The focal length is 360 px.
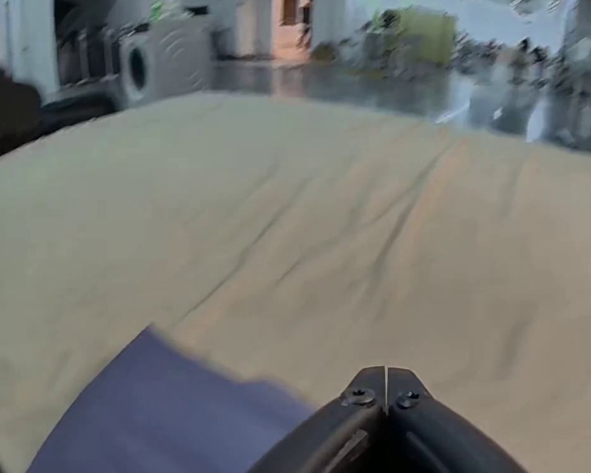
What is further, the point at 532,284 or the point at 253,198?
the point at 253,198

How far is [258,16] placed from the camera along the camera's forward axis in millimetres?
7054

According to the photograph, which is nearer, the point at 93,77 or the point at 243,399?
the point at 243,399

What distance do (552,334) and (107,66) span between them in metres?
7.610

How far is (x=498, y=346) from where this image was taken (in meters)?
0.267

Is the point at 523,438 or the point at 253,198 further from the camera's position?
the point at 253,198

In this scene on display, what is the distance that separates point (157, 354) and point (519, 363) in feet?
1.008

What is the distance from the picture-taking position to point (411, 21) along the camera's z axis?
5691 millimetres

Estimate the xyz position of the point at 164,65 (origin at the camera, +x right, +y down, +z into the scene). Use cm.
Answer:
(-106.4, -125.8, 246.7)

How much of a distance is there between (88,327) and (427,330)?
324mm

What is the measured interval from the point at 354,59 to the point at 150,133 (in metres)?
6.091

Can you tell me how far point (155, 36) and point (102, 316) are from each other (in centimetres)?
264.7

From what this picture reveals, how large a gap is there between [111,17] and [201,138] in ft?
23.435

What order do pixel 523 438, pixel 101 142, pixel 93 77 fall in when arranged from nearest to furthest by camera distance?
pixel 523 438 → pixel 101 142 → pixel 93 77

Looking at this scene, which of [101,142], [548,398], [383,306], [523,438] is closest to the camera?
[523,438]

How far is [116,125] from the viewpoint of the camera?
98.4 centimetres

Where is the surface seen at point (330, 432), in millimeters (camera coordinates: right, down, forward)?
(6, 45, 75)

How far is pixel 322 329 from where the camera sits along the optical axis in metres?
0.308

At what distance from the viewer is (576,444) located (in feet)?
0.566

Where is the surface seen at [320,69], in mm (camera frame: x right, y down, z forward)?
(327, -2853, 5730)

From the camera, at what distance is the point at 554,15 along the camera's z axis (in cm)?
450.6

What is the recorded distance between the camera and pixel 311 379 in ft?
0.867

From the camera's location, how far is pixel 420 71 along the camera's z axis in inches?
222.71
